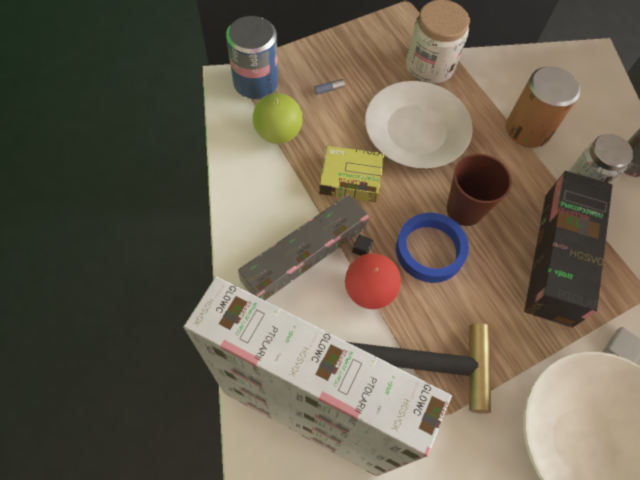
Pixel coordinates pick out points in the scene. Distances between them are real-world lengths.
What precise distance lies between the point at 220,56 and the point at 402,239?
66.1cm

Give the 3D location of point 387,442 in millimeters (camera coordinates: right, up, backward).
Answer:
(54, -161, -445)

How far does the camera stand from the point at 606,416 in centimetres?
71.0

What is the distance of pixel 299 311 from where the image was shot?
0.76 meters

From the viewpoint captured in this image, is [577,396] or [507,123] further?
[507,123]

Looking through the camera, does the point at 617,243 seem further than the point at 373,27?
No

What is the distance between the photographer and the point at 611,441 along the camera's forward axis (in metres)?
0.70

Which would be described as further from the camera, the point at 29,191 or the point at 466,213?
the point at 29,191

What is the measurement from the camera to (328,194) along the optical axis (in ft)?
2.73

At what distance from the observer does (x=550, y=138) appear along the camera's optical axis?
0.89 meters

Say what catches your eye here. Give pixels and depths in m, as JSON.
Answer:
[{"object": "box", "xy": [303, 248], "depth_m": 0.751}]

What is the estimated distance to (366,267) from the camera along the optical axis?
28.18 inches

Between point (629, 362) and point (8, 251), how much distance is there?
174.9cm

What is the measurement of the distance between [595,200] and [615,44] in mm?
1861

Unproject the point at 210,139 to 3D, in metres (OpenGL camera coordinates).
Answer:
(-0.172, 0.158, -0.876)

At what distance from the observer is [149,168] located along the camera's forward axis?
192.3 cm

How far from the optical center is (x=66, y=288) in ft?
5.65

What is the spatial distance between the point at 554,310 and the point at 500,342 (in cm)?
8.1
